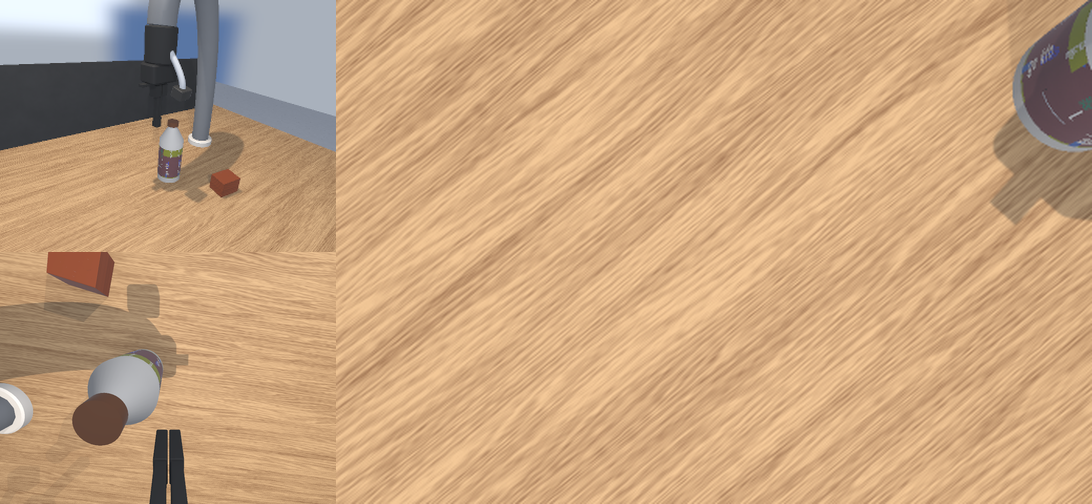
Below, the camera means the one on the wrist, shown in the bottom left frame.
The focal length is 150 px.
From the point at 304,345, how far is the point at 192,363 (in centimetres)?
18.5

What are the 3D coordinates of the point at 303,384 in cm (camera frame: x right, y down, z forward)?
(23.5, 1.2, 26.7)

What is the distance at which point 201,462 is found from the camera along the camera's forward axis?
30.8cm

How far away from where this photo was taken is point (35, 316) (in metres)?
0.242

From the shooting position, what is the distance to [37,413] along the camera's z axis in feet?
0.928

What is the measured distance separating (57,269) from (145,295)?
110 mm

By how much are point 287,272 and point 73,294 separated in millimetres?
320

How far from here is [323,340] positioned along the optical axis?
0.249 m

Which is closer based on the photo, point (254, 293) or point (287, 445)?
point (254, 293)

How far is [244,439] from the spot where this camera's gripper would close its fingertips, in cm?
25.1

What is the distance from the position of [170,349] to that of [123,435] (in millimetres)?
184

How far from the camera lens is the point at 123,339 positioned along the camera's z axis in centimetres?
25.0

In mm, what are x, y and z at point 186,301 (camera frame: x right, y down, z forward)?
(27, -117, 236)

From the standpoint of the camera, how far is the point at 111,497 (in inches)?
13.02

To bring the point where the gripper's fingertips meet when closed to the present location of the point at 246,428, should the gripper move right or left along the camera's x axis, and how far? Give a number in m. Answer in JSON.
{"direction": "right", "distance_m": 0.147}

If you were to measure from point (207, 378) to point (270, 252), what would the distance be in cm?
20.1

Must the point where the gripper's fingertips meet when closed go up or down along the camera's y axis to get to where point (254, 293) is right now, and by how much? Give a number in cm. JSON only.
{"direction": "up", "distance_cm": 17.0}

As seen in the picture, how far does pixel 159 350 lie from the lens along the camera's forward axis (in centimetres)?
25.4

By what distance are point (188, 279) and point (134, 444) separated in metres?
0.299

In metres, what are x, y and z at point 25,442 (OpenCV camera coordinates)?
(-0.276, 0.126, 0.299)

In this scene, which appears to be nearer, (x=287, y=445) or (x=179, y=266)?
(x=179, y=266)

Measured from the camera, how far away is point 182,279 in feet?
0.749

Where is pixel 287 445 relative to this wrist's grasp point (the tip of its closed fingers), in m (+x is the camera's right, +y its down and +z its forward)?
(0.231, 0.087, 0.192)

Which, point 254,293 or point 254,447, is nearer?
point 254,293

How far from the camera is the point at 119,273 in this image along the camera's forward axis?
8.93 inches
